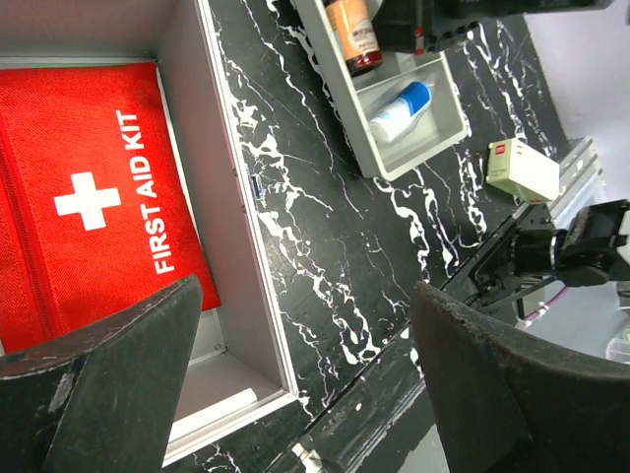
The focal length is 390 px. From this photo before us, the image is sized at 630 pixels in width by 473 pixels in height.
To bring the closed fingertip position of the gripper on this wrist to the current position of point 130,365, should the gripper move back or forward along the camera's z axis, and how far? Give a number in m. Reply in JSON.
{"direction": "back", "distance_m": 0.057}

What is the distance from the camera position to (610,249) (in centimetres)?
39.8

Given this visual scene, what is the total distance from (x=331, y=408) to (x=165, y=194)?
10.19 inches

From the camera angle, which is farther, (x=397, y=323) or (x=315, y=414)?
(x=397, y=323)

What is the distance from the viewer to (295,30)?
370 mm

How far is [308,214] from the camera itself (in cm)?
37.1

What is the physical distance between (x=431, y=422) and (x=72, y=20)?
0.49 metres

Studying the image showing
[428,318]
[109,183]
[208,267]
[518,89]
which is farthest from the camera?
[518,89]

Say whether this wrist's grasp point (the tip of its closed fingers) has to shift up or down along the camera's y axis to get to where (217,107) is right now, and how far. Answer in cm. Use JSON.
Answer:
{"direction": "up", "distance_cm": 9.2}

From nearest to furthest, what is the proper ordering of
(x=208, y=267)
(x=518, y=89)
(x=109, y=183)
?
1. (x=109, y=183)
2. (x=208, y=267)
3. (x=518, y=89)

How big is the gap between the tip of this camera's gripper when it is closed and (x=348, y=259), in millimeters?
249

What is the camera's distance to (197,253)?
288 mm

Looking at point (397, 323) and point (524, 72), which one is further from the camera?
point (524, 72)

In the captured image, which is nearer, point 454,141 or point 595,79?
point 454,141

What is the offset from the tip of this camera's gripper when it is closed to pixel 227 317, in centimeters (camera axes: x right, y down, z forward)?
(-5.9, 4.1, 14.3)

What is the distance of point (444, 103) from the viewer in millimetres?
433

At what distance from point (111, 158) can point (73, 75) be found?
0.06 m

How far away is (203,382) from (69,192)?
0.15m

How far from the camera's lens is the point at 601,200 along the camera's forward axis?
67.7cm

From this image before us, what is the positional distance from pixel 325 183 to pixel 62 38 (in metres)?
0.23

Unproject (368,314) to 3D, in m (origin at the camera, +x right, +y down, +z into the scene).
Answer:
(0.064, 0.079, 0.405)

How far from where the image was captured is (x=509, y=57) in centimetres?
55.0

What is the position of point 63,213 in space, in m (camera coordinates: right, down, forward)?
(-0.153, -0.016, 0.239)

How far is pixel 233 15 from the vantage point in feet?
1.11

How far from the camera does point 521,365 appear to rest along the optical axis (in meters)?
0.07

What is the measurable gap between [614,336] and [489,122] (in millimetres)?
483

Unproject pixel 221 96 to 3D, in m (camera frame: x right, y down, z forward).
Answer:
(-0.047, -0.078, 0.209)
